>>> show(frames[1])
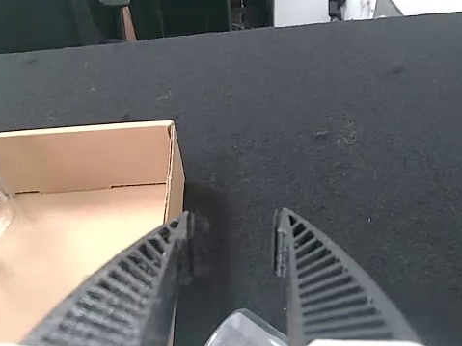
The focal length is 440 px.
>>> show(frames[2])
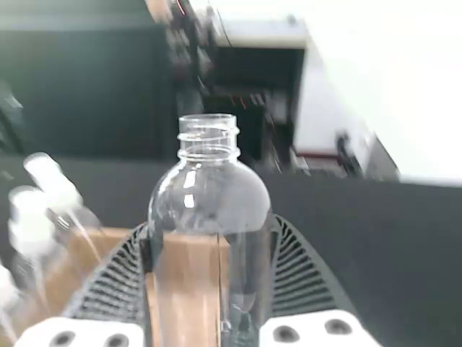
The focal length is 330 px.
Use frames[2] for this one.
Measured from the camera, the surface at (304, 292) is 9.1 centimeters away.
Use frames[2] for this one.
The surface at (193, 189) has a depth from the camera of 10.9 centimeters.
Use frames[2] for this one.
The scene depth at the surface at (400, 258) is 33.9 centimeters.
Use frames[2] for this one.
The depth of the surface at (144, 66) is 75.8 centimeters.
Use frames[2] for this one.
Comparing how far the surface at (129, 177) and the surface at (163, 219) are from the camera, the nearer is the surface at (163, 219).
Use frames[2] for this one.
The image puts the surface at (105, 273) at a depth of 9.6 centimeters.
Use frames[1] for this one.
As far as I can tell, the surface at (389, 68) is 36.8 centimeters from the camera.
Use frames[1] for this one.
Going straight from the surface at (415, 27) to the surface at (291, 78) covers 14.1 centimeters.
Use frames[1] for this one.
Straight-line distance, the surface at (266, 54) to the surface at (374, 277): 23.9 centimeters.
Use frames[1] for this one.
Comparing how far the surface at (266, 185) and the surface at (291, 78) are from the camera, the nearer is the surface at (266, 185).
